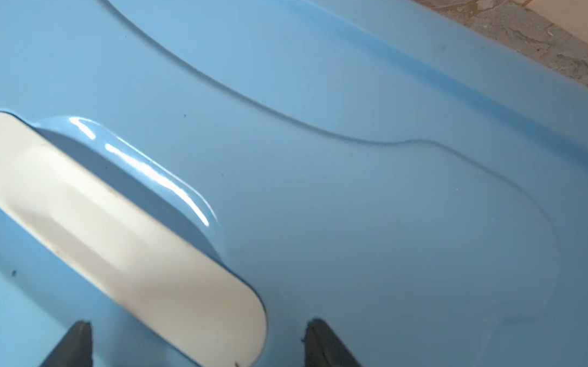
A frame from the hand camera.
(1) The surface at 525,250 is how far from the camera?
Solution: ~12.9 centimetres
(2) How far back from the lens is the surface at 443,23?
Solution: ~13.4 centimetres
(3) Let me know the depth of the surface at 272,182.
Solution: ~11.8 centimetres
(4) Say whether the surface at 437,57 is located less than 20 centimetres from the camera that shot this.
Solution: yes
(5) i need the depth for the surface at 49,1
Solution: ~11.2 centimetres
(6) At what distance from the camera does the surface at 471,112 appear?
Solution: ~13.4 centimetres
